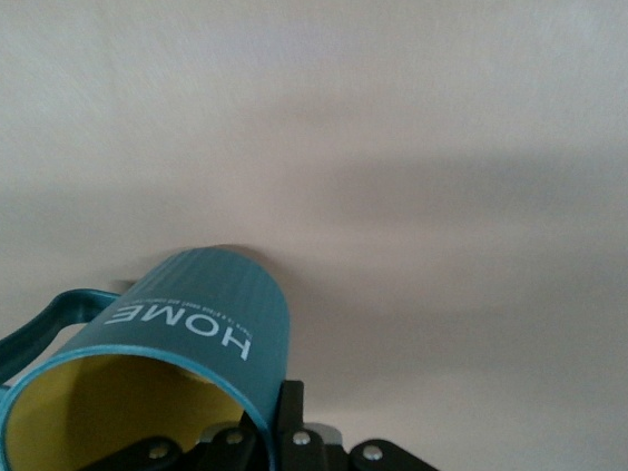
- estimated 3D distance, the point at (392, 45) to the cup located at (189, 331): 146mm
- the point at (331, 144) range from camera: 201mm
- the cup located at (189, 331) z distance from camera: 126mm
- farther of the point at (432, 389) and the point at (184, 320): the point at (432, 389)
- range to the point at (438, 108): 197mm
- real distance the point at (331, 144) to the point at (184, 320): 109mm
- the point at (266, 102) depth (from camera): 196mm
